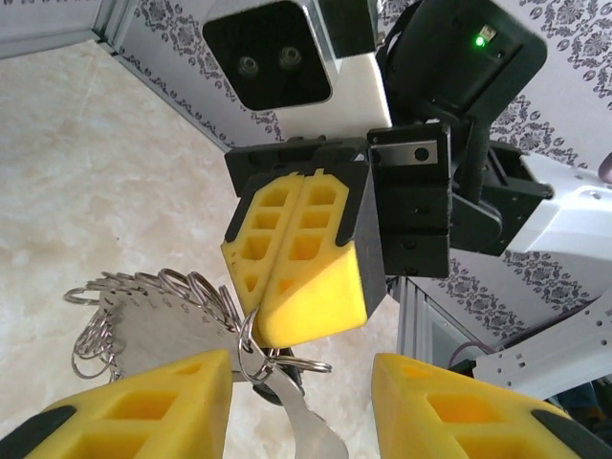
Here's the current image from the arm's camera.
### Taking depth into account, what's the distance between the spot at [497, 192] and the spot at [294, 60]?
6.4 inches

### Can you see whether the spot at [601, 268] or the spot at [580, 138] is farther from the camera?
the spot at [601, 268]

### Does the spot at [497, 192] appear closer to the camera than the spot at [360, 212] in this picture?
no

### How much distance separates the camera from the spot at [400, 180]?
6.6 inches

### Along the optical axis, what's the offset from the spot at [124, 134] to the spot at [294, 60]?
-15.4 inches

